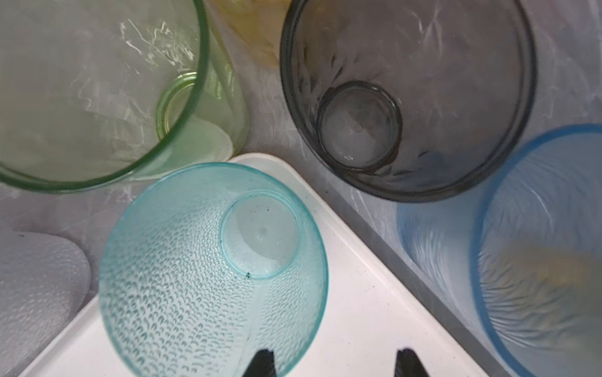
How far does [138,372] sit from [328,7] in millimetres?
137

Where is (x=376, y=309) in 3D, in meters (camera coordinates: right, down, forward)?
(0.053, 0.077, 0.245)

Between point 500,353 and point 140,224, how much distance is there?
128mm

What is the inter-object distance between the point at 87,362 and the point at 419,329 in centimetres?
21.7

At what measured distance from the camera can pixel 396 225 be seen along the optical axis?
0.808 ft

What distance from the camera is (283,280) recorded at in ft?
0.754

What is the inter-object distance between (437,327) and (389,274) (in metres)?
0.047

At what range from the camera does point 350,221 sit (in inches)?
9.75

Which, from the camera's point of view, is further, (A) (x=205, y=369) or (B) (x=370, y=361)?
(B) (x=370, y=361)

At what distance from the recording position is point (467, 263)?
0.354 feet

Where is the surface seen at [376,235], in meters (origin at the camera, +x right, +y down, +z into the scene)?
(0.054, 0.030, 0.247)

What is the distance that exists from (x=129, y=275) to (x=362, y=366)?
16.9 centimetres

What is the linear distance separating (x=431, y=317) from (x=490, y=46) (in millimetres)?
174

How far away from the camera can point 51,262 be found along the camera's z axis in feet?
0.719

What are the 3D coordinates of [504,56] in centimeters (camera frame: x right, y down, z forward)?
(7.1, -4.3, 11.4)

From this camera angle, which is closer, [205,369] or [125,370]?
[205,369]

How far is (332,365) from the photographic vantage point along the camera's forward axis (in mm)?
247

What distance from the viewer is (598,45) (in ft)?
0.786

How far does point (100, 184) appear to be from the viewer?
0.112 meters

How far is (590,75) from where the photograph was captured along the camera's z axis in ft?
0.788
